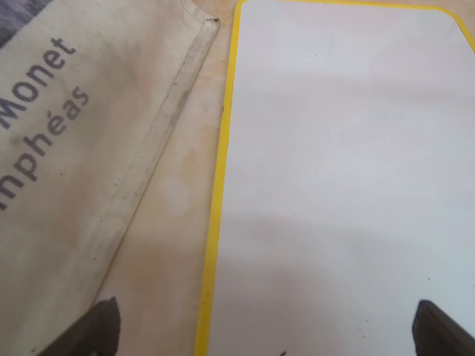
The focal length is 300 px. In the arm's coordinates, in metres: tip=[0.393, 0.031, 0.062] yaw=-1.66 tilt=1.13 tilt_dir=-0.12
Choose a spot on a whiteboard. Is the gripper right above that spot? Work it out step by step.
Whiteboard: pixel (387, 198)
Going straight down, the gripper lands at: (260, 335)
Offset right in the image ≈ 0.072 m
Offset up in the image ≈ 0.064 m
Image right, in the arm's axes = (cos(yaw), sin(yaw)) = (cos(-1.66), sin(-1.66)) = (-0.089, -0.996)
Image up, in the arm's axes = (-sin(yaw), cos(yaw)) = (0.996, -0.089)
Move = offset right × image right + offset up × image up = 0.072 × (-0.089, -0.996) + 0.064 × (0.996, -0.089) = (0.057, -0.077) m
Goal = tip + move = (0.393, 0.031) + (0.057, -0.077) = (0.450, -0.046) m
Length of the move = √(0.057² + (-0.077)²) = 0.096 m
Lined up (within 0.02 m)? 0.096 ≥ 0.02, so no
